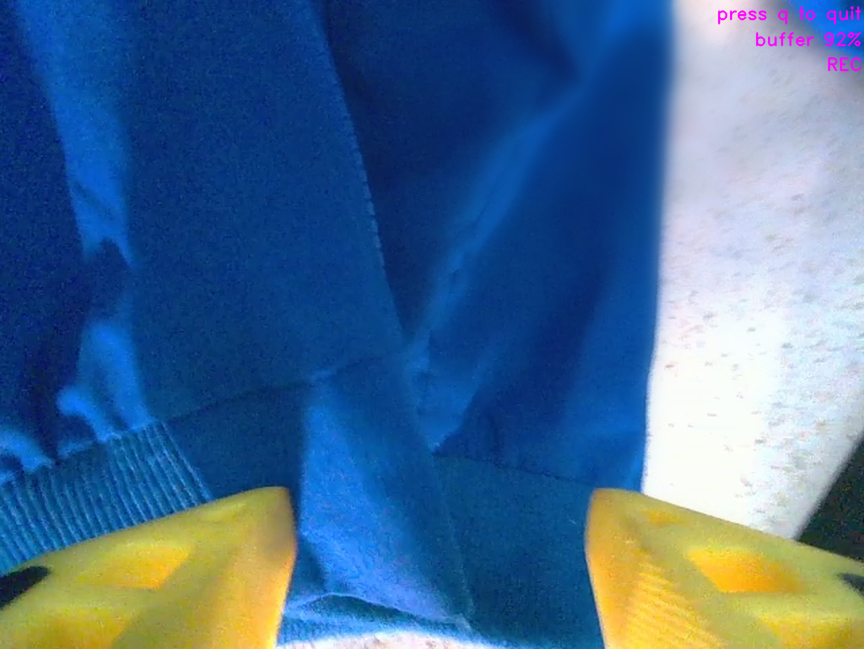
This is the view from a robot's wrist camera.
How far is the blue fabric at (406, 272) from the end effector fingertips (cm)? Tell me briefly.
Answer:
The blue fabric at (406, 272) sits 5.8 cm from the gripper's fingertips.
